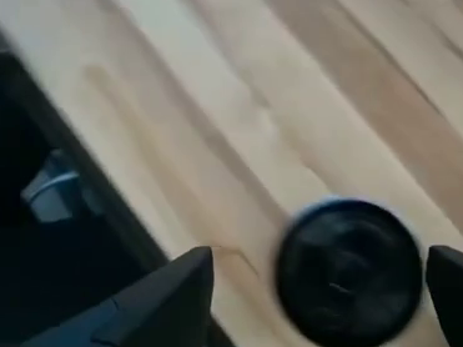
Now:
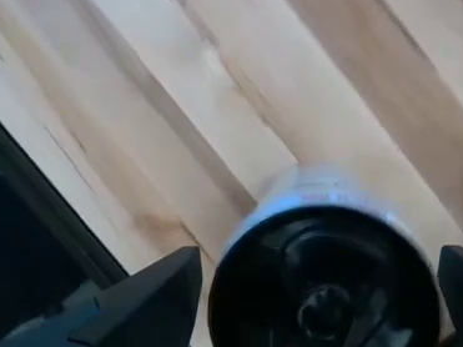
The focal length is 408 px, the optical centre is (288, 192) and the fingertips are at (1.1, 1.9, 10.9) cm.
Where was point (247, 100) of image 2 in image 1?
[295, 152]
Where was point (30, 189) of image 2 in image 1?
[123, 225]
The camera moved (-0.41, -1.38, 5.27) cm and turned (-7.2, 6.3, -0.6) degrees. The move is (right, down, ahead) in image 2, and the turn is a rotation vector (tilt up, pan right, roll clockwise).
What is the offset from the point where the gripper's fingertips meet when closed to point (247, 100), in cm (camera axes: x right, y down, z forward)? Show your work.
Same point in image 1: (295, 152)
Lens distortion: small
Corrected for the turn = (295, 152) rotated by (7.2, -6.3, 0.6) degrees = (250, 99)
Disparity in x = 250 − 247 = 3 px, too small to triangulate
Estimated depth ≈ 24.2 cm
Right of the camera = (x − centre x) × depth ÷ focal length = (247 − 288) × 24.2 ÷ 408 = -2.4 cm
Down from the camera = (y − centre y) × depth ÷ focal length = (100 − 192) × 24.2 ÷ 408 = -5.5 cm
Offset = (right, down, depth) − fingertips = (-2.4, -5.5, 24.2) − (1.1, 1.9, 10.9) = (-3.5, -7.4, 13.3) cm
Between the fingers? no
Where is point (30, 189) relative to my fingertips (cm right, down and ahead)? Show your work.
Same point in image 1: (123, 225)
Lens distortion: small
Corrected for the turn = (123, 225) rotated by (7.2, -6.3, 0.6) degrees = (68, 172)
Disparity in x = 68 − 30 = 38 px
Pixels from centre = 68 − 288 = -220 px
Depth = (focal length × move right − pixels from centre × move ahead) ÷ disparity = (408 × (-0.41) − (-220) × 5.27) ÷ 38 = (-167.28 − (-1159.4)) ÷ 38 = 992.12 ÷ 38 = 26.1 cm
Right of the camera ≈ -16.7 cm
Down from the camera ≈ -0.2 cm
Offset = (right, down, depth) − fingertips = (-16.7, -0.2, 26.1) − (1.1, 1.9, 10.9) = (-17.8, -2.1, 15.2) cm
Between the fingers? no
